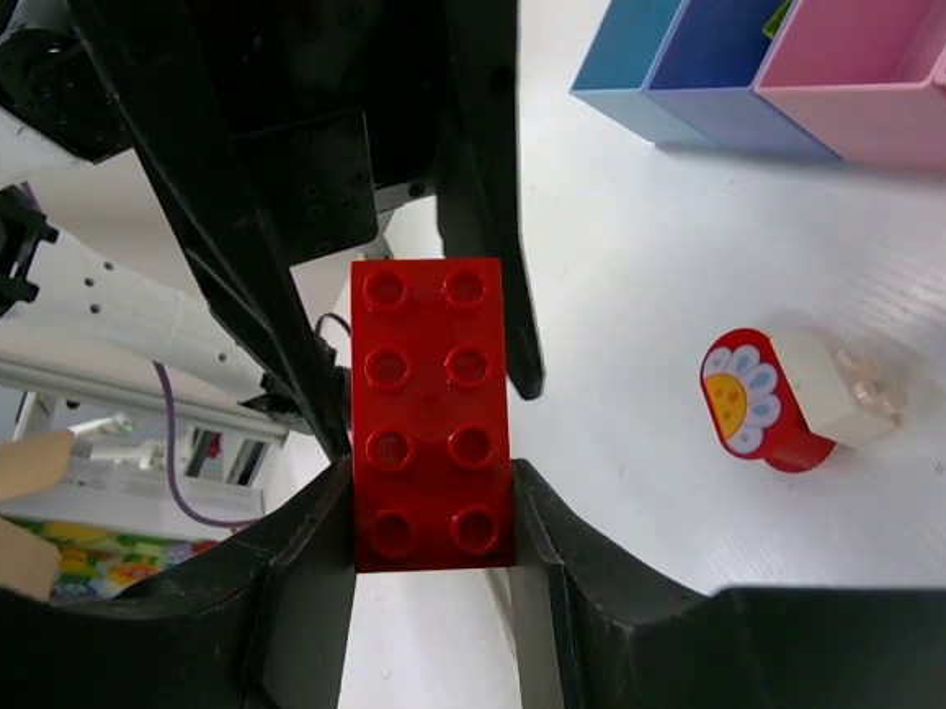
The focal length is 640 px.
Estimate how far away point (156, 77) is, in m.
0.135
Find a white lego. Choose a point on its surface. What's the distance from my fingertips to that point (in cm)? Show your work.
Where the fingertips would meet: at (435, 469), depth ≈ 14.9 cm
White lego: at (847, 407), depth ≈ 23.9 cm
Ahead = object depth - fingertip depth = 23.9 - 14.9 = 9.0 cm
Right of the fingertips ≈ 15.1 cm
Down from the fingertips ≈ -1.1 cm
Total distance = sqrt(ahead^2 + right^2 + down^2) = sqrt(9.0^2 + 15.1^2 + (-1.1)^2) = 17.6 cm
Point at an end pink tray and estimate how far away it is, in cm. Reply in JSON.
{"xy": [850, 69], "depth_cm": 27.5}
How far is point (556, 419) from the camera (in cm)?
43.6
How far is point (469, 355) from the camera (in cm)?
13.0
